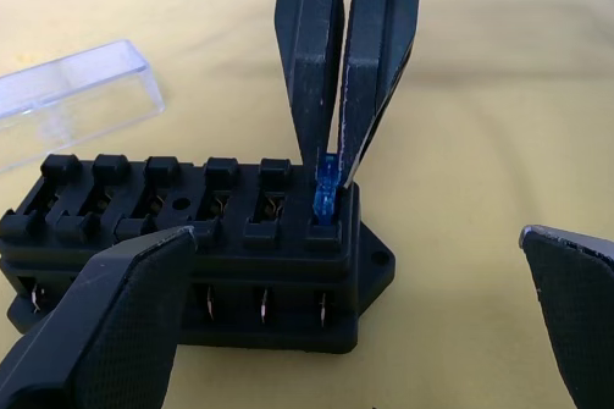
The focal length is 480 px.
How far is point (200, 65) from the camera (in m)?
0.239
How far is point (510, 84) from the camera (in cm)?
21.1
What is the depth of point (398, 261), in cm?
14.3
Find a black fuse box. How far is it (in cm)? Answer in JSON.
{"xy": [282, 281], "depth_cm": 11.6}
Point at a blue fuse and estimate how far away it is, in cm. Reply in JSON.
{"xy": [328, 175], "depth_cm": 11.9}
